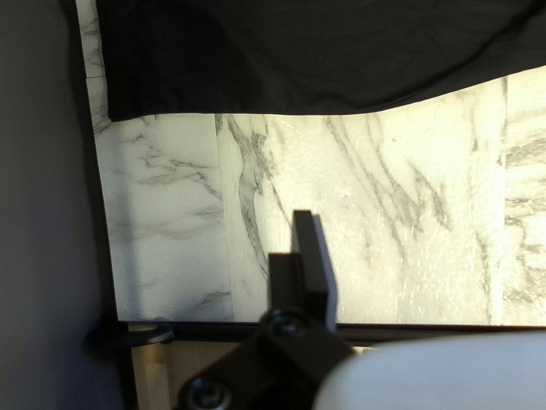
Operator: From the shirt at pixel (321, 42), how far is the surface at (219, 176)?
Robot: roughly 18.5 centimeters
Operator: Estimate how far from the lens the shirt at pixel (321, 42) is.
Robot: roughly 53.9 centimeters
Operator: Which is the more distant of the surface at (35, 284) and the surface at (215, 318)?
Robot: the surface at (215, 318)
